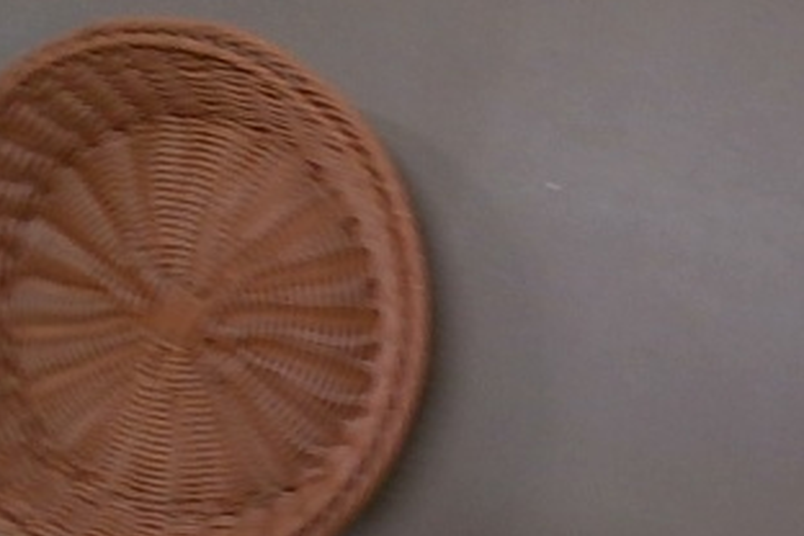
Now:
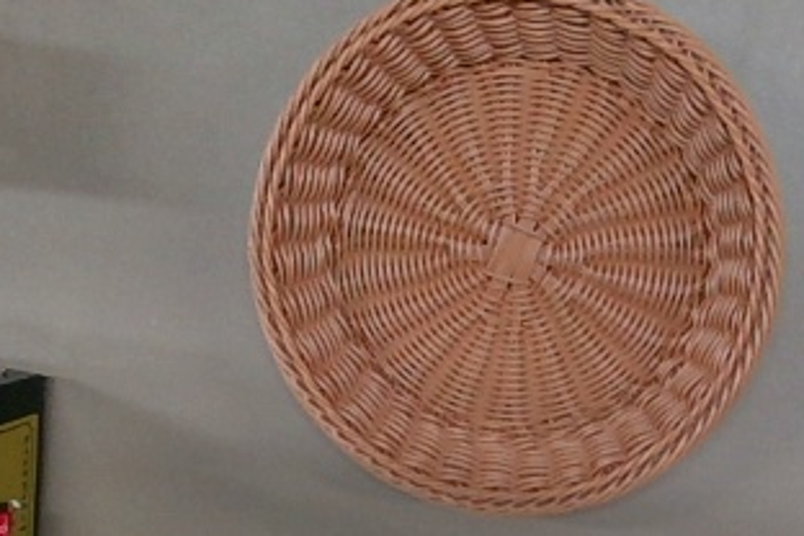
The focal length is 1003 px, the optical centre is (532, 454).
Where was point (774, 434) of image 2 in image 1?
out of view
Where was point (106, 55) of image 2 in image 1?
out of view
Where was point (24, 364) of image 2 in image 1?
out of view
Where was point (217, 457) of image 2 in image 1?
out of view
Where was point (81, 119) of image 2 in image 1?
out of view
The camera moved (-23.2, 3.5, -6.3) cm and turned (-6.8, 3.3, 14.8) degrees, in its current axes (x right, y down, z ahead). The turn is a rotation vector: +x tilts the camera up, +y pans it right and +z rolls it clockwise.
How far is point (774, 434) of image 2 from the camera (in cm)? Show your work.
In image 1: out of view, so can't triangulate
Depth ≈ 61.5 cm
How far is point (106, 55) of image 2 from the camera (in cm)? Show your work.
In image 1: out of view, so can't triangulate
Depth ≈ 58.7 cm
